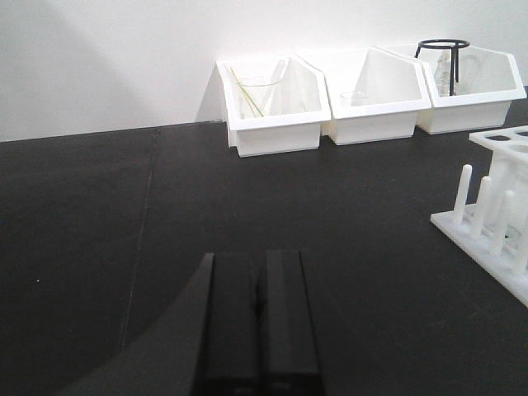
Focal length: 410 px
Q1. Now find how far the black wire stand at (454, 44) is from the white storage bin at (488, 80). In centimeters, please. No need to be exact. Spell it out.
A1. Nine centimetres.

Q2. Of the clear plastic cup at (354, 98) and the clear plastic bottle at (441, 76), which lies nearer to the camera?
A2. The clear plastic bottle.

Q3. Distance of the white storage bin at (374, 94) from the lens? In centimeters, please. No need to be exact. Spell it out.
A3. Seventy-eight centimetres.

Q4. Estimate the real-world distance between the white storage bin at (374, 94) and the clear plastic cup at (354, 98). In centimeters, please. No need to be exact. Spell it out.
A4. Six centimetres.

